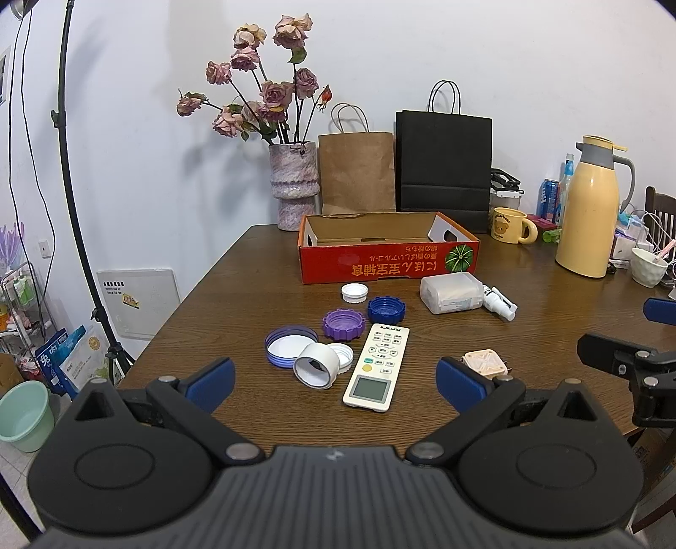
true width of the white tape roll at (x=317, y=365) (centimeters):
4
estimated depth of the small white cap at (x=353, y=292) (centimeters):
48
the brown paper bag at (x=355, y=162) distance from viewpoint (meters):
0.80
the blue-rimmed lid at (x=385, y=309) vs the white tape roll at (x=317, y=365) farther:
blue-rimmed lid
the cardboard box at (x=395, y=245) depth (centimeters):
52
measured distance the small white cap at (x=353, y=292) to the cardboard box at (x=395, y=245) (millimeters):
112
